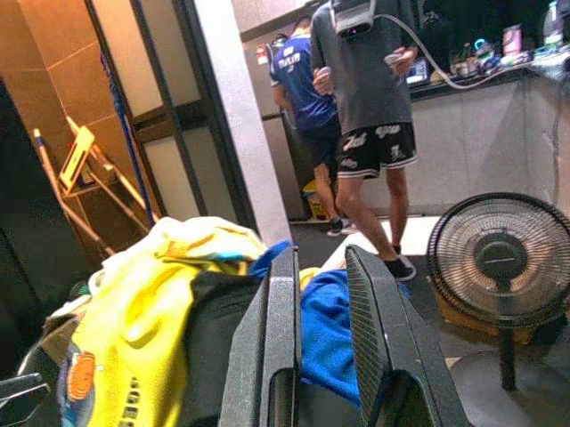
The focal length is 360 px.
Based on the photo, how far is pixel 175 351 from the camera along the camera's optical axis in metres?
0.279

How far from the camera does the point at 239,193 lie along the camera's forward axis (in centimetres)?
129.5

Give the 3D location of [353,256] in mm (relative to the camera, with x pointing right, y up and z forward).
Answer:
(19, -13, 101)

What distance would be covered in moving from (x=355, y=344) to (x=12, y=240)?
0.615m

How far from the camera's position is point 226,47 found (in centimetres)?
129.0

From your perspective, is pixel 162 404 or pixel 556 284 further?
pixel 556 284

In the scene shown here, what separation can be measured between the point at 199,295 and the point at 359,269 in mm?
242

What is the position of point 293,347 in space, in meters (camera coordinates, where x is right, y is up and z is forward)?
(0.002, -0.028, 0.072)

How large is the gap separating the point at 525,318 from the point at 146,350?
2.612 feet

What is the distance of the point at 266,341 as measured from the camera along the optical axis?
7.3 centimetres

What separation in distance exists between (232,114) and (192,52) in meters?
0.246

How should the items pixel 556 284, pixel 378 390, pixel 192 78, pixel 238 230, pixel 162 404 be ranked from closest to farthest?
pixel 378 390 < pixel 162 404 < pixel 238 230 < pixel 556 284 < pixel 192 78

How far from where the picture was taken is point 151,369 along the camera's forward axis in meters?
0.270

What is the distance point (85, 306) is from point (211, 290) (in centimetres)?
21.3

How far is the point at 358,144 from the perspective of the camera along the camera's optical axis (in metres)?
1.501

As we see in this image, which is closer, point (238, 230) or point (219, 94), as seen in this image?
point (238, 230)

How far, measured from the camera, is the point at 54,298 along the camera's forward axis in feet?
1.857

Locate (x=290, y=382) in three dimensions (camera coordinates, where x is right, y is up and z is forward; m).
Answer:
(0.001, -0.033, 0.067)

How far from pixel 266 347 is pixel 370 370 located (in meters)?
0.024

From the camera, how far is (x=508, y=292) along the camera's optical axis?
792 millimetres

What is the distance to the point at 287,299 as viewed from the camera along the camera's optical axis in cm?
8.2

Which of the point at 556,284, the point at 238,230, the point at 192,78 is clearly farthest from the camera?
the point at 192,78
